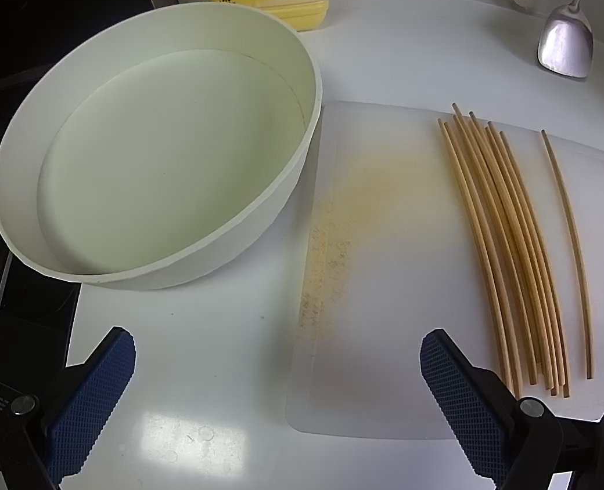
Q: i need the depth for the board @ (366,250)
Report lengths in cm. No need to be exact. Leave out the unit.
A: 25
Q: What depth would a depth sensor at the camera report for the single chopstick @ (576,255), in cm? No need to be exact. Leave out the unit.
A: 24
Q: how far is the single chopstick @ (576,255) from the empty white basin @ (157,145) in real life
Report lengths in cm. No need to be exact. Leave out the unit.
A: 38
Q: distance from camera to the point at (524,202), in cm? No need to be exact. Leave out the unit.
A: 26
Q: Under 17 centimeters from the camera, the empty white basin @ (157,145)?
A: nope
Q: depth of the point at (484,57)
Report lengths in cm. No need to be exact. Leave out the unit.
A: 35
Q: the point at (118,151) or the point at (107,348) nearer to camera
A: point at (107,348)
Q: Would you say the point at (90,60) sits under 57 centimeters away from the camera?
A: yep
